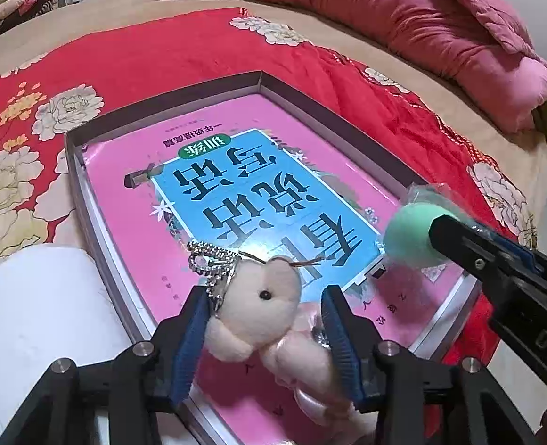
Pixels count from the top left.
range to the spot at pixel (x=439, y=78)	0.482 meters
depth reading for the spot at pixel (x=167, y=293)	0.162 meters
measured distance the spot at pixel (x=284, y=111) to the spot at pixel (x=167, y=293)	0.226 meters
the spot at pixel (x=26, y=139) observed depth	0.249 meters
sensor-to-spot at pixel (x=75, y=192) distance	0.166 meters
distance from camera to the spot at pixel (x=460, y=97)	0.438 meters
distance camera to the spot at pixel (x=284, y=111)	0.298 meters
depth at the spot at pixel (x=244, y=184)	0.223 meters
